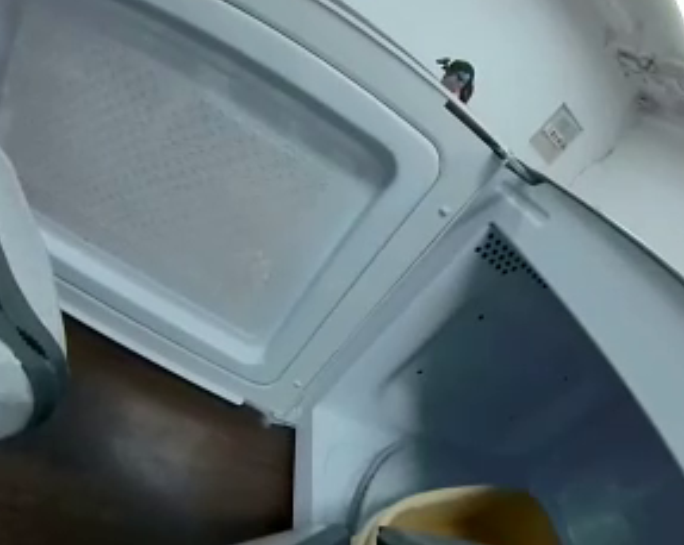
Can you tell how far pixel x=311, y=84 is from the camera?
about 168 mm
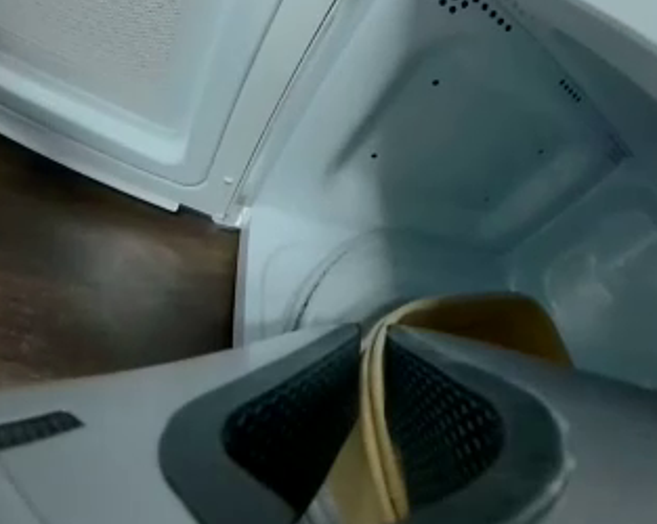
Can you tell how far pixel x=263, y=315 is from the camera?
about 177 mm
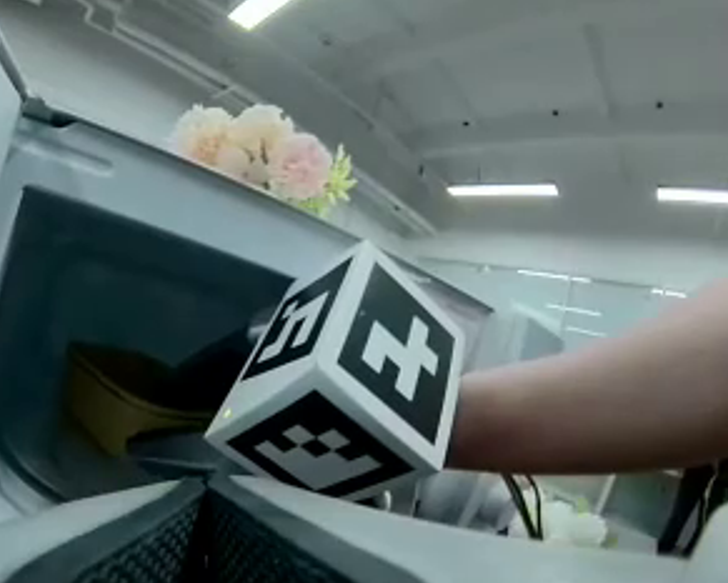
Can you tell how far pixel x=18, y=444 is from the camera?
about 178 mm
